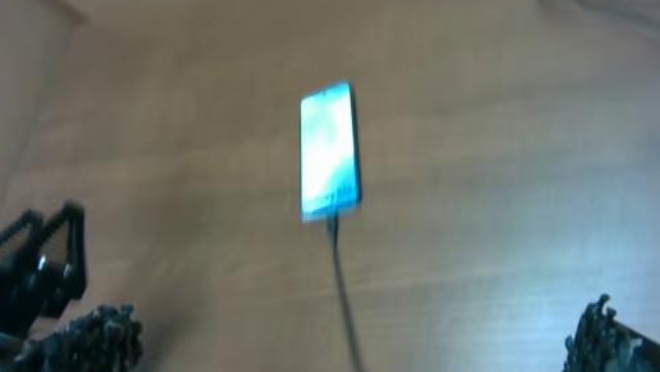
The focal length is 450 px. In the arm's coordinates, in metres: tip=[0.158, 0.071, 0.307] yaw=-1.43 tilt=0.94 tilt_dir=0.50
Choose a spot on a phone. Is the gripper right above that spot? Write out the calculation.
Phone: pixel (329, 140)
Going straight down, the gripper lands at: (531, 363)
Error right in the image ≈ -0.194 m
Error up in the image ≈ 0.245 m
Image right, in the arm's axes = (cos(yaw), sin(yaw)) = (cos(-1.43), sin(-1.43)) = (0.140, -0.990)
Image up, in the arm's axes = (-sin(yaw), cos(yaw)) = (0.990, 0.140)
Move = error right · image right + error up · image up = -0.194 · (0.140, -0.990) + 0.245 · (0.990, 0.140) = (0.215, 0.226) m
New position = tip + move = (0.158, 0.071) + (0.215, 0.226) = (0.373, 0.297) m
Length of the move = √(0.215² + 0.226²) = 0.312 m
Lined up (within 0.02 m)? 0.312 ≥ 0.02, so no
